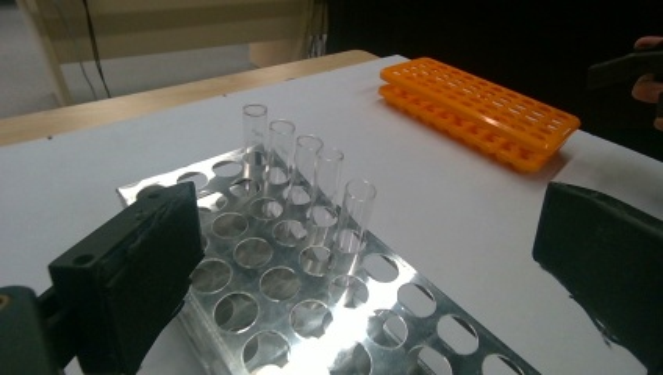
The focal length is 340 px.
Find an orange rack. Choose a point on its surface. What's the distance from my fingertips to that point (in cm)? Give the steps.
Where the fingertips would meet: at (362, 206), depth ≈ 11.2 cm
Orange rack: at (512, 127), depth ≈ 38.8 cm
Forward = object depth - fingertip depth = 38.8 - 11.2 = 27.6 cm
Right of the fingertips ≈ 20.0 cm
Down from the fingertips ≈ -7.5 cm
Distance = √(forward² + right² + down²) = √(27.6² + 20.0² + (-7.5)²) = 34.9 cm
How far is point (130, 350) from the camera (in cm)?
6.1
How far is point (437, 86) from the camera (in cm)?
45.4
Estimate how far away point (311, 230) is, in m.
0.19
